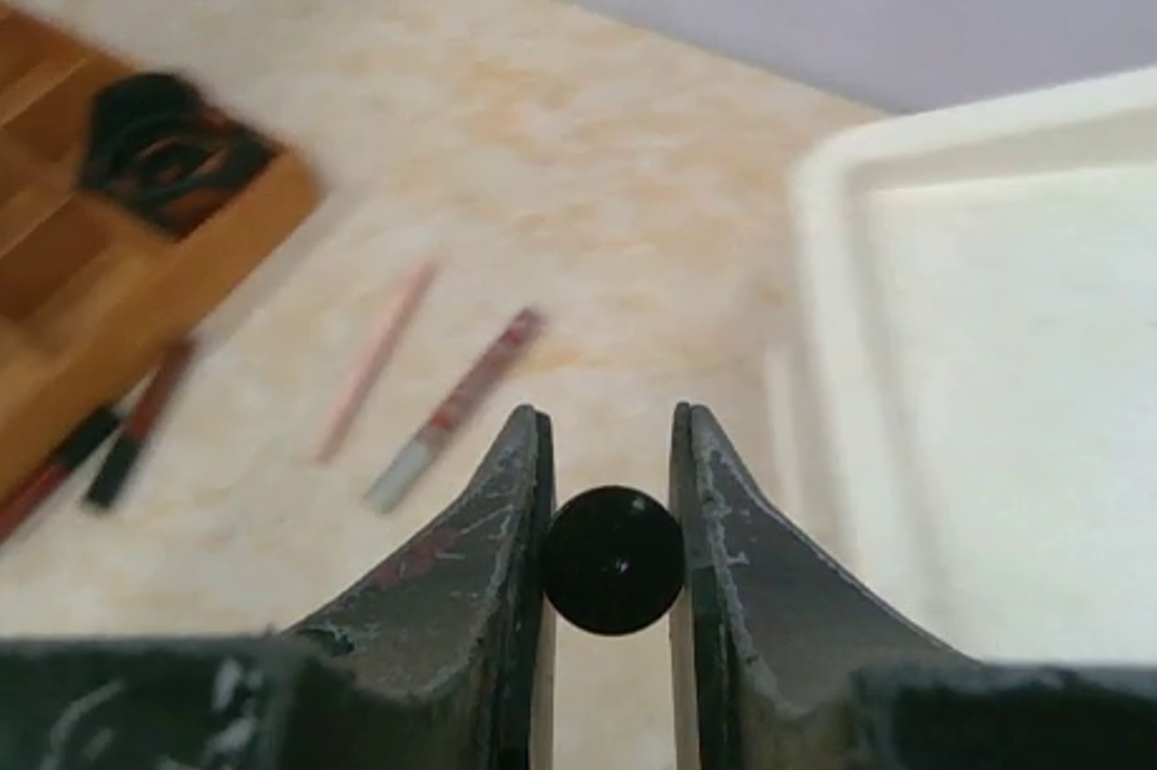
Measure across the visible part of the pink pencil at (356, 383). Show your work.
Actual size ≈ 12.7 cm
Opposite edges: (317, 455), (427, 258)
Size in pixels = √((427 - 317)² + (455 - 258)²) = 226 px
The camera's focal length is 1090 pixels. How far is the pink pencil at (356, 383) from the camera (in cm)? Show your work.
Distance from the camera = focal length × actual size / size in pixels = 1090 × 12.7 / 226 = 61.3 cm
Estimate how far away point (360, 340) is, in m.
0.59
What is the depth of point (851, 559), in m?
0.25
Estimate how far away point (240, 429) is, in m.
0.57
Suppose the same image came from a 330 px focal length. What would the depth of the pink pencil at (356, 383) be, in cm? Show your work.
Distance from the camera = focal length × actual size / size in pixels = 330 × 12.7 / 226 = 18.5 cm
